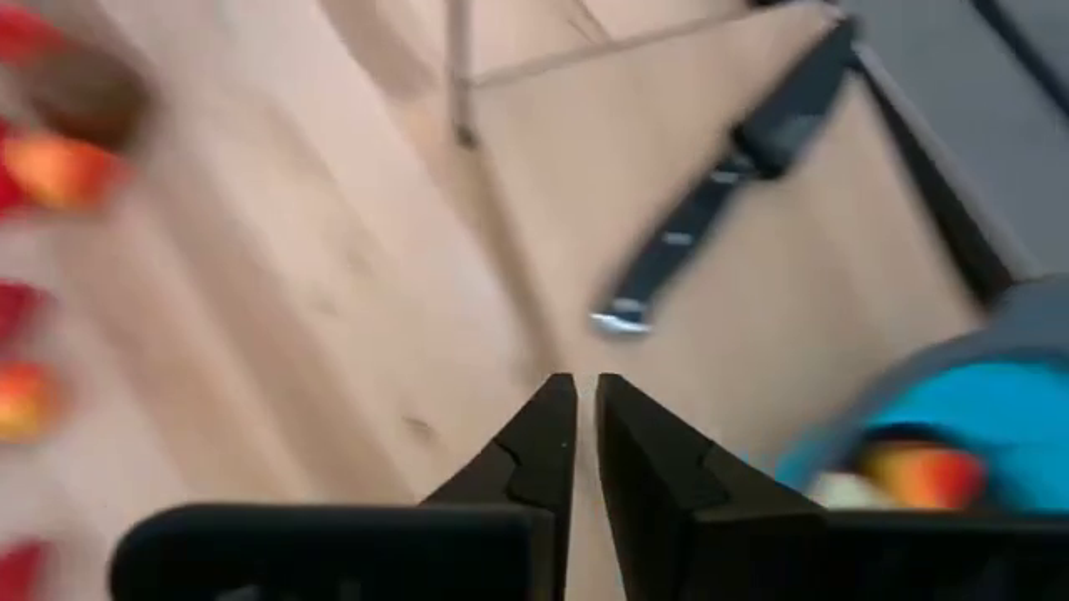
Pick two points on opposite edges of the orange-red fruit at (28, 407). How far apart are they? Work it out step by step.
Physical span: about 3.4 cm
Opposite edges: (28, 363), (28, 441)
Apparent span = 441 - 363 = 78 px
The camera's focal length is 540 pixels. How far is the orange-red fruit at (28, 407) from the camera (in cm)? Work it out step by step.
Distance from the camera = focal length * physical span / apparent span = 540 * 3.4 / 78 = 23.5 cm
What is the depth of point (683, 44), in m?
0.268
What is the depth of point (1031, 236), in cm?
32.2
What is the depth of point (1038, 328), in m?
0.172
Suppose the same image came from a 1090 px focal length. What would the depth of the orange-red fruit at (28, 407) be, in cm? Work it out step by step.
Distance from the camera = focal length * physical span / apparent span = 1090 * 3.4 / 78 = 47.5 cm
